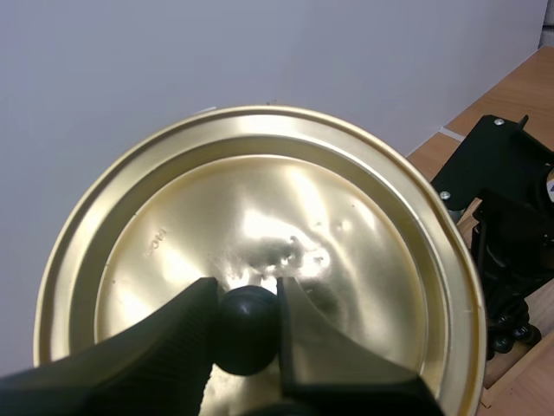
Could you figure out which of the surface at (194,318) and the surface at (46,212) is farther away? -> My answer is the surface at (46,212).
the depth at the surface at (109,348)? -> The surface at (109,348) sits about 70 mm away.
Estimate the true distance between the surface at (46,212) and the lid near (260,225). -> That's roughly 269 mm.
